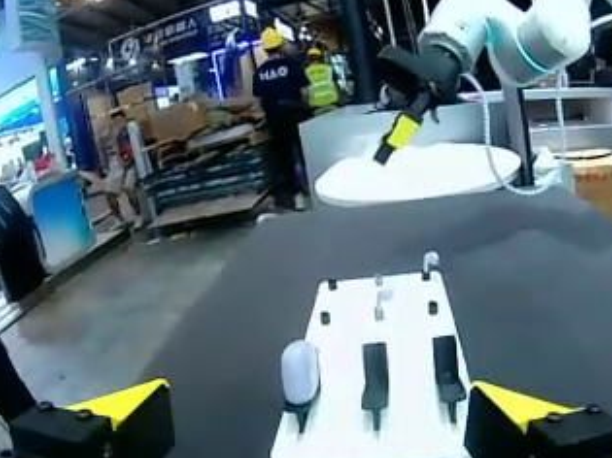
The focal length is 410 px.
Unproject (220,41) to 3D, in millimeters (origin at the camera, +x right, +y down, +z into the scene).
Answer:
(-1200, -2612, 5198)

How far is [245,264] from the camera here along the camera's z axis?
2.222ft

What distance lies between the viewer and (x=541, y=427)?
0.06m

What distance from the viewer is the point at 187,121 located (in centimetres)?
325.1

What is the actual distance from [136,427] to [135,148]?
370.5 cm

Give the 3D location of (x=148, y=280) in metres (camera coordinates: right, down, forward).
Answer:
(-1.006, 0.324, 2.466)

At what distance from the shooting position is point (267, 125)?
3284 millimetres

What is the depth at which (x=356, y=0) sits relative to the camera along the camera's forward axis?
2456mm

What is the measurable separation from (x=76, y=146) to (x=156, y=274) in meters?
3.73

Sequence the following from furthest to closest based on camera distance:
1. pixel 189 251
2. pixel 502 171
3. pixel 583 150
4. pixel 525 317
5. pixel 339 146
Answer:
1. pixel 189 251
2. pixel 583 150
3. pixel 339 146
4. pixel 502 171
5. pixel 525 317

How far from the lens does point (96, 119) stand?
506.2 centimetres

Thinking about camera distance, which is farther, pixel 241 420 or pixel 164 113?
pixel 164 113

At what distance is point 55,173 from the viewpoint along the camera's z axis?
2722 mm

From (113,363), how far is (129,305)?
572 millimetres

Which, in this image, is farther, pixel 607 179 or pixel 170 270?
pixel 170 270

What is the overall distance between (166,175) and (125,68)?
3262 mm

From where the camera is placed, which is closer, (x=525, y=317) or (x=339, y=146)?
(x=525, y=317)

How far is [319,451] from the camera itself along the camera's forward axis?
0.27m

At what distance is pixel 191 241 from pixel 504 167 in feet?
8.10

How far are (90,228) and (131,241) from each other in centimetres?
40.3

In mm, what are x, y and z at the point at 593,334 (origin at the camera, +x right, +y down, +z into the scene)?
(278, 101, 315)

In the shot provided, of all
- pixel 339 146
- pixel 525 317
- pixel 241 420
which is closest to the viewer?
pixel 241 420

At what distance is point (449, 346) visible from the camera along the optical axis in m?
0.31
